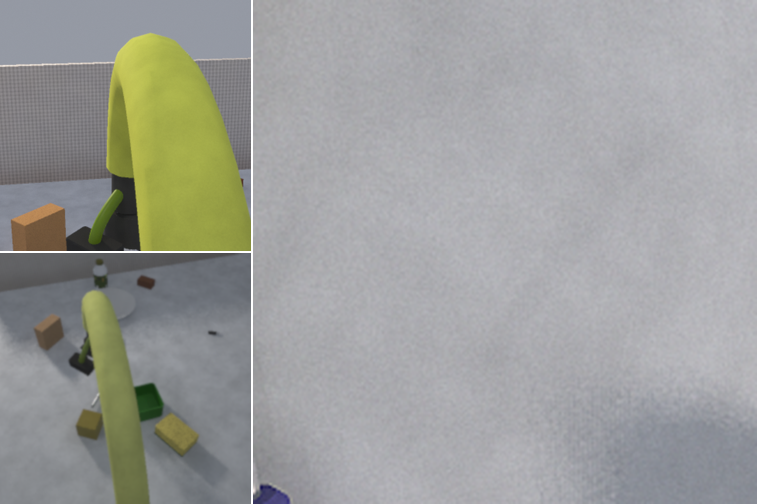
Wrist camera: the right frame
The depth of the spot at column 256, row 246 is 156 mm.
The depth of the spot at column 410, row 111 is 170 mm.
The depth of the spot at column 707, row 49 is 206 mm.
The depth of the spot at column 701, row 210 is 204 mm.
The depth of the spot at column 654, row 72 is 198 mm.
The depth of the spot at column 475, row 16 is 177 mm.
